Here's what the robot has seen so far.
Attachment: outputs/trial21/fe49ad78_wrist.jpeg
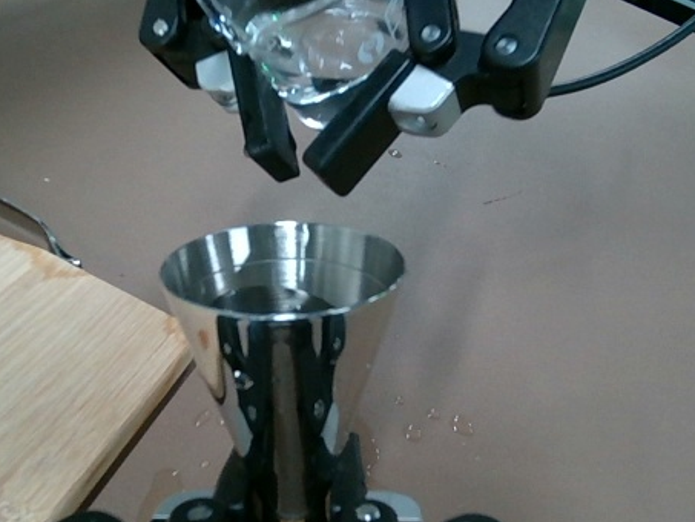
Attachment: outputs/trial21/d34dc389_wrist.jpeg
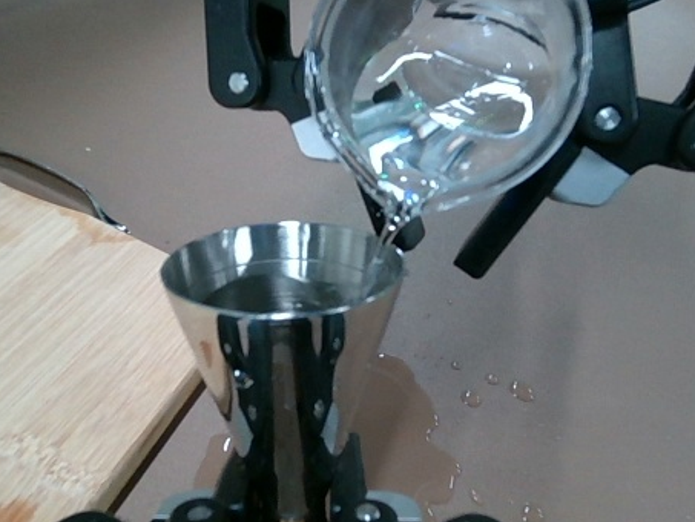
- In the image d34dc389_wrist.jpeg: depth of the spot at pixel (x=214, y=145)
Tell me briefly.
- Around 33.1 cm.
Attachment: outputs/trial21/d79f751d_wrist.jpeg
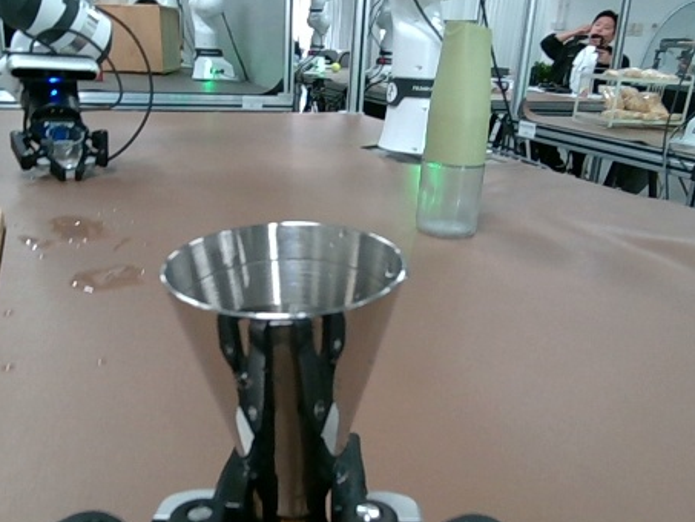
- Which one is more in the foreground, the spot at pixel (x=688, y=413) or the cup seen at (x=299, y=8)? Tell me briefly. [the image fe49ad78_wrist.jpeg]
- The cup seen at (x=299, y=8).
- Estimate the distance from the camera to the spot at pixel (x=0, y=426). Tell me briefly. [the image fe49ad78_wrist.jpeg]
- Somewhere near 19.7 cm.
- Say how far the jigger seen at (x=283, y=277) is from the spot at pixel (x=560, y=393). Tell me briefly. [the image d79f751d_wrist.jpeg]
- Around 30.2 cm, point to point.
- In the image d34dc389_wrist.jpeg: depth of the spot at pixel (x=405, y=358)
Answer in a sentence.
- The camera is 26.0 cm from the spot at pixel (x=405, y=358).
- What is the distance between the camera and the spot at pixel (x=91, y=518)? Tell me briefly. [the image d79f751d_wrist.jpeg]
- About 11.3 cm from the camera.
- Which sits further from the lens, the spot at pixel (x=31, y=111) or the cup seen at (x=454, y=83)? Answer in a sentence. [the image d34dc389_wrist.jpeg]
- My answer is the spot at pixel (x=31, y=111).
